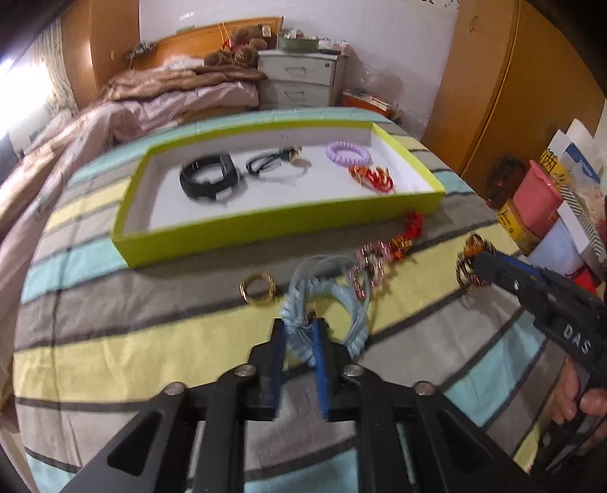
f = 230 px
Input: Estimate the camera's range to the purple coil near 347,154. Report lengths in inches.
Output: Approximately 10.0 in.
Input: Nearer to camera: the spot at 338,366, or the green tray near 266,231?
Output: The spot at 338,366.
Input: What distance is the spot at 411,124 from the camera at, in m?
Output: Approximately 1.264 m.
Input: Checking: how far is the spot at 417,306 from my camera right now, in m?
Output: Approximately 0.149 m.
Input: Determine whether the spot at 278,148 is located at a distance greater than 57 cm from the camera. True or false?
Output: False.
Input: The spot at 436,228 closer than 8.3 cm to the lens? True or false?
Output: False.
